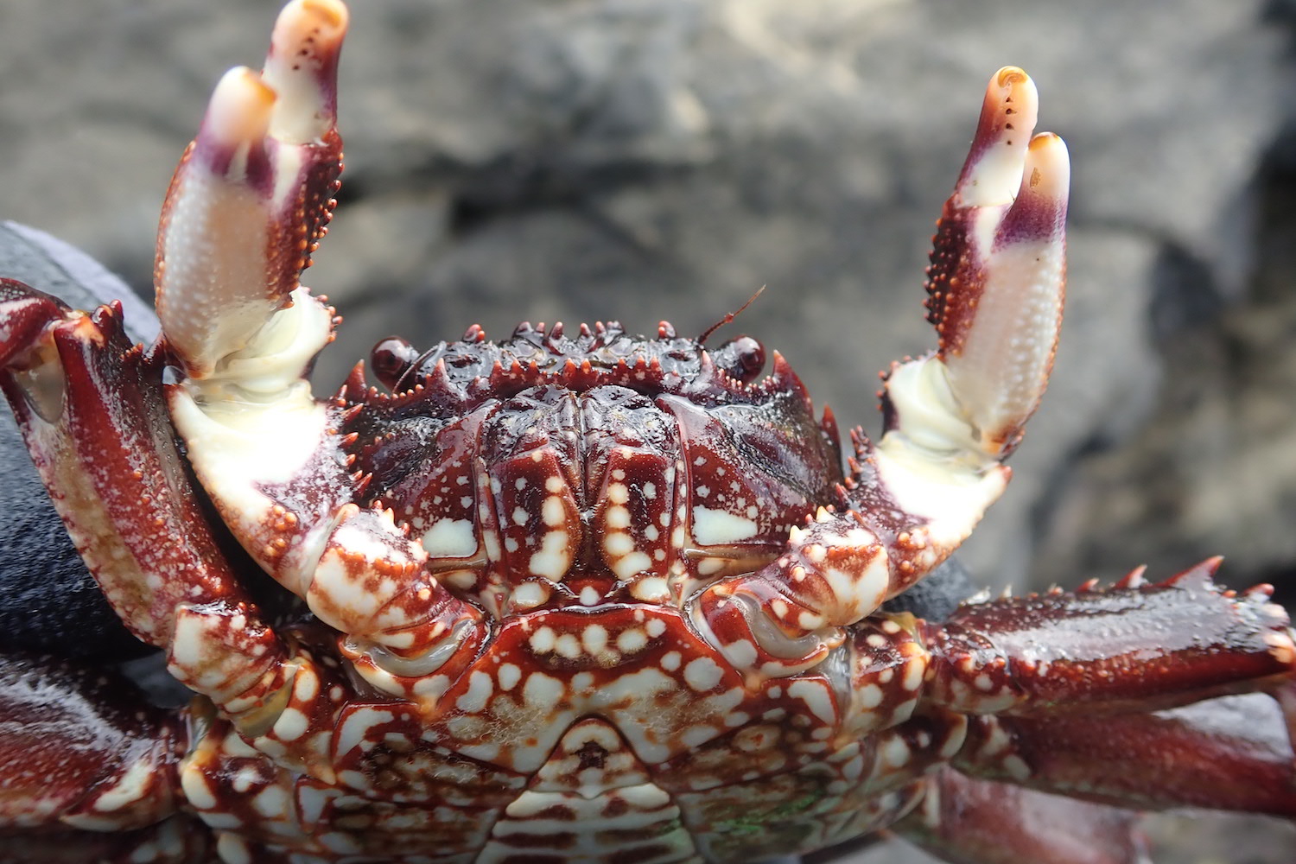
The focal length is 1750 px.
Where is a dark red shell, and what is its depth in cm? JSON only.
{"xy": [591, 460], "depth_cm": 17.4}
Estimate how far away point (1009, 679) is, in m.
0.19
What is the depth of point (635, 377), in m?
0.18
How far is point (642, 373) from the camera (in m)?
0.18
